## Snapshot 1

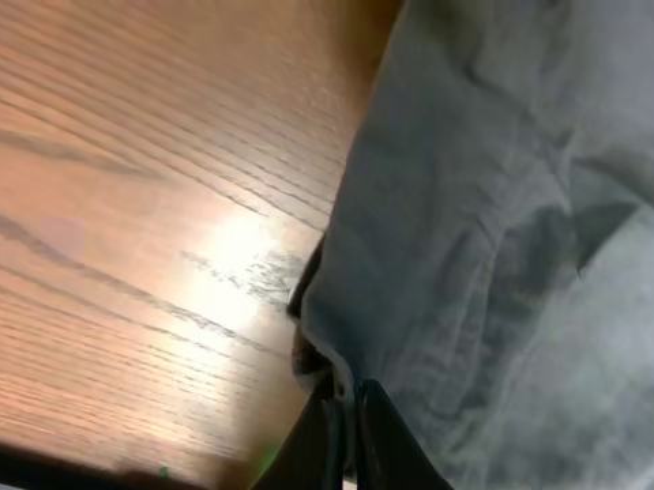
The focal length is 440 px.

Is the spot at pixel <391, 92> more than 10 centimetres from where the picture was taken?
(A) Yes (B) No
A
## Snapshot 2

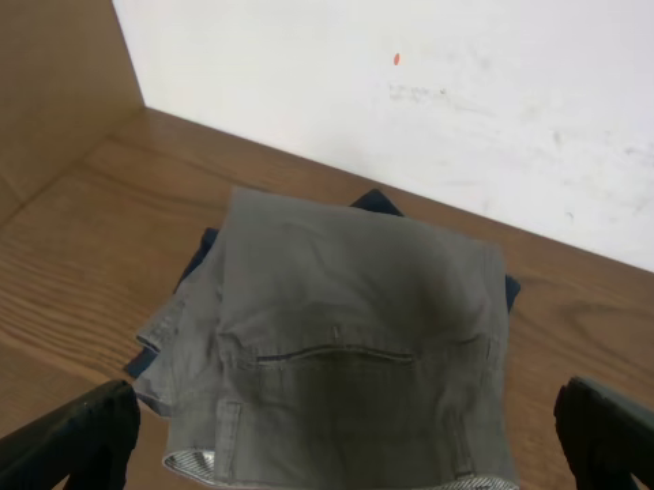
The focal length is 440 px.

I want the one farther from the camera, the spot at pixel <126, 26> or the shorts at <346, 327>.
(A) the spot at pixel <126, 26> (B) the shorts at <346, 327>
A
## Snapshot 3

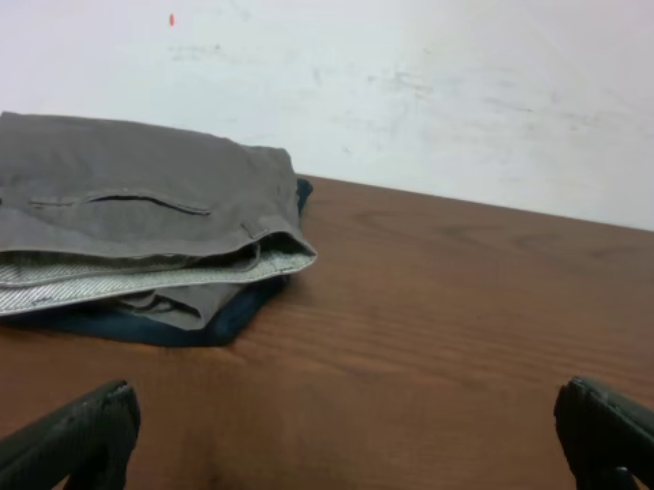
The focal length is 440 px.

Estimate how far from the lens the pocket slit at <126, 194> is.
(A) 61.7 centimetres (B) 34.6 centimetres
B
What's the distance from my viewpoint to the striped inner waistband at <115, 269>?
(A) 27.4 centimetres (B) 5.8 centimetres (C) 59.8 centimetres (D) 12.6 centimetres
A
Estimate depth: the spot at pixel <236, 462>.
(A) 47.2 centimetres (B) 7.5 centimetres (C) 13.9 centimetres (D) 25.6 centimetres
D
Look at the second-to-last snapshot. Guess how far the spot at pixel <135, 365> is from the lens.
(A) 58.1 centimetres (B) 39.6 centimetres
B
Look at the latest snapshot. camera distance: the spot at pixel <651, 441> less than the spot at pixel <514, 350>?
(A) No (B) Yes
B
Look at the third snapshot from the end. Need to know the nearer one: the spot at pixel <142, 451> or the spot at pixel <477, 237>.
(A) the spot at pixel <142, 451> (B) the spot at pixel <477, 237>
B
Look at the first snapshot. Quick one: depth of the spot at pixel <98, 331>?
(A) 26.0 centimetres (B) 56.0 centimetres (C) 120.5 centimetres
A
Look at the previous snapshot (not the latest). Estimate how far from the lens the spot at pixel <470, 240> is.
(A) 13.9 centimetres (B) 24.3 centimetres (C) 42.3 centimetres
C
